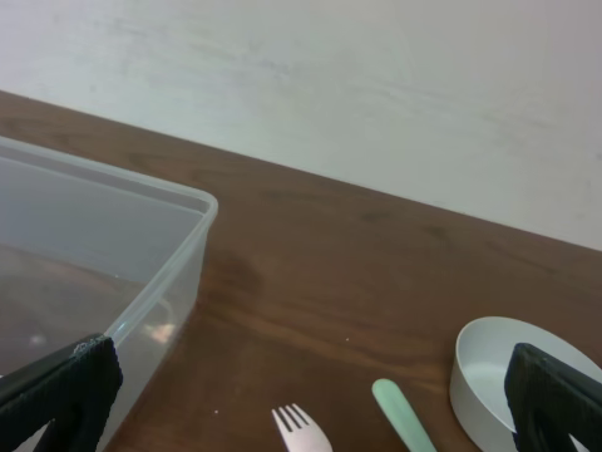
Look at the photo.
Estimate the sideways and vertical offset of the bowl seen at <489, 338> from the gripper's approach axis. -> 0.151 m to the right, 0.155 m down
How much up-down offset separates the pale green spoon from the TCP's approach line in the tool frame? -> 0.166 m down
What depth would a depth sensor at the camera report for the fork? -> About 0.261 m
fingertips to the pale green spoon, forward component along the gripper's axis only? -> About 0.147 m
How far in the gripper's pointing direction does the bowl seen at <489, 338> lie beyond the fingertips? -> About 0.197 m
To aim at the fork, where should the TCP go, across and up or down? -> 0.004 m to the left, 0.155 m down
